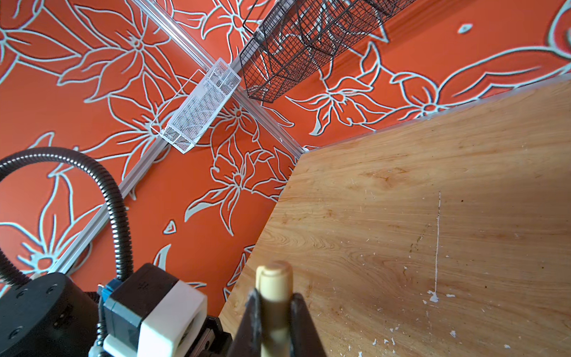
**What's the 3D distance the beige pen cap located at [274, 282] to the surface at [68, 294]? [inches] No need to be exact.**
Roughly 7 in.

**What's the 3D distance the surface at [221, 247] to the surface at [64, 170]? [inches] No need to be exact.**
Roughly 18 in.

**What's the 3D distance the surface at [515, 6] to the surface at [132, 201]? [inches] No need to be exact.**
Roughly 35 in.

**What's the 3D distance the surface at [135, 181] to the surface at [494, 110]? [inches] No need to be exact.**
Roughly 33 in.

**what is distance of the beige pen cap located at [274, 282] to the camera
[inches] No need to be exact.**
The beige pen cap located at [274, 282] sits about 3 in away.

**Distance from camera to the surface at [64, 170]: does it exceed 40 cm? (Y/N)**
Y

